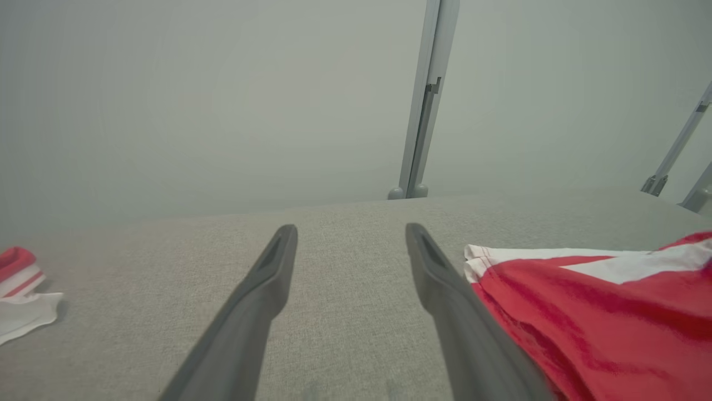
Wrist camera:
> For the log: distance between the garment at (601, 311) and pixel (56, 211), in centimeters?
85.4cm
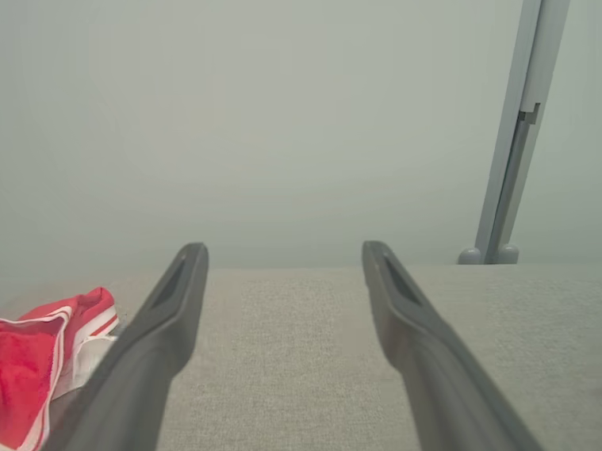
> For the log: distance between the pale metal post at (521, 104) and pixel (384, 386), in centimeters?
57.9cm
